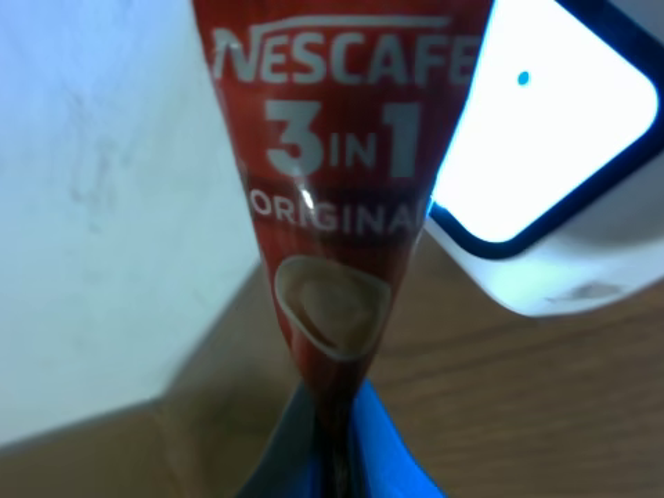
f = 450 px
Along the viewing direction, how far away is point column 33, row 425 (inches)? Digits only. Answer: 22.7
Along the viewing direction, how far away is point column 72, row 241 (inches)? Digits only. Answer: 9.7
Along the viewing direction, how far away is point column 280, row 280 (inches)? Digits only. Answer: 2.8
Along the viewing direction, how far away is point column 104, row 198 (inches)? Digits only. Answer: 8.9
